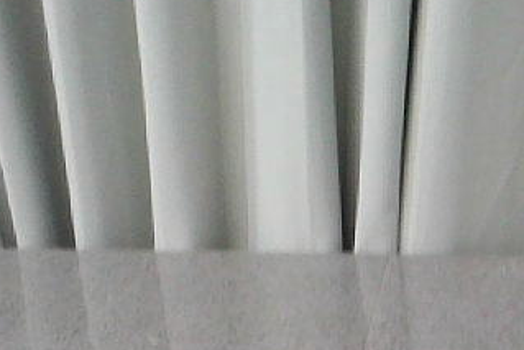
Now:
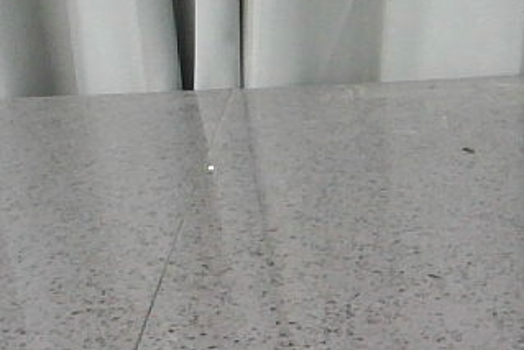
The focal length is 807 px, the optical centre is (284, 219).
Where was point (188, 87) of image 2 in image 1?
[349, 251]
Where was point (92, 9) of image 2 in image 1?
[268, 178]
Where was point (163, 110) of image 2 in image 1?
[325, 275]
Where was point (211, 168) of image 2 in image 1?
out of view
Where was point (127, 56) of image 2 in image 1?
[295, 220]
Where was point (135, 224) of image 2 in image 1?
out of view
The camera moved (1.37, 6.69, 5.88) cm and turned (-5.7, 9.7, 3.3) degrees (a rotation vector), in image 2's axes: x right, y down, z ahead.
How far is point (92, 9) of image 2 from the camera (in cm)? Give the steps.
Same point in image 1: (268, 178)
Lens distortion: small
Corrected for the turn = (268, 178) rotated by (5.7, -9.7, -3.3) degrees = (124, 100)
Parallax in y = 100 - 9 = 91 px
Pixels from centre = 100 - 219 = -119 px
Depth = (focal length * move down - pixels from centre * move ahead) / parallax = (807 * 6.69 - (-119) * 5.88) / 91 = (5398.83 - (-699.72)) / 91 = 6098.55 / 91 = 67.0 cm
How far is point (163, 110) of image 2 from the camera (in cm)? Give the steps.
Same point in image 1: (325, 275)
Lens distortion: small
Corrected for the turn = (325, 275) rotated by (5.7, -9.7, -3.3) degrees = (189, 196)
Parallax in y = 196 - 110 = 86 px
Pixels from centre = 196 - 219 = -23 px
Depth = (focal length * move down - pixels from centre * move ahead) / parallax = (807 * 6.69 - (-23) * 5.88) / 86 = (5398.83 - (-135.24)) / 86 = 5534.07 / 86 = 64.3 cm
